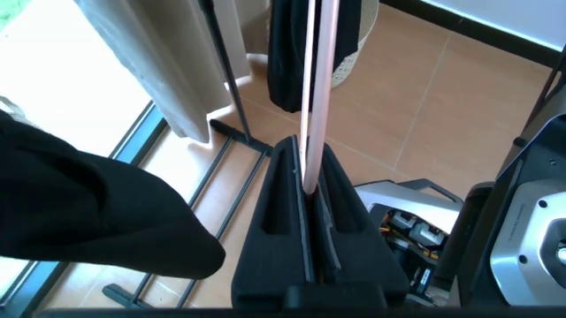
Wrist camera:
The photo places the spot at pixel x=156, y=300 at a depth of 1.10 metres.
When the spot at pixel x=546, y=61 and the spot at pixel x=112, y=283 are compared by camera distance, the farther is the spot at pixel x=546, y=61.
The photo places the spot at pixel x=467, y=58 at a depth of 1.40 metres.
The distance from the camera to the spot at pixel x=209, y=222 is 1.15 metres.
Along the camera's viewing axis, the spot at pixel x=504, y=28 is 1.34 metres out.
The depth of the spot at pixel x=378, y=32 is 1.45 metres.
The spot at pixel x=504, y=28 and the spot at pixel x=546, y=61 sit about 0.25 metres from each other.
